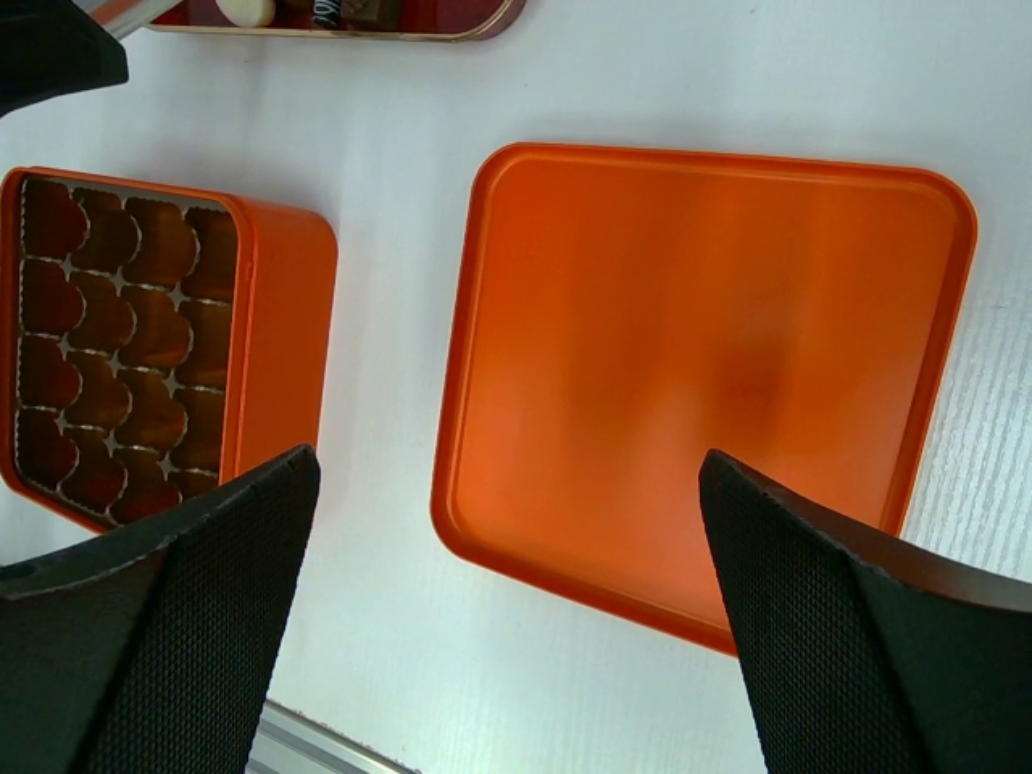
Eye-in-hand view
As far as I can tell, the flat orange lid is 0.245 metres from the camera.
The distance between the lens and the box is 0.292 metres.
The span of the flat orange lid from edge to edge is 0.191 metres.
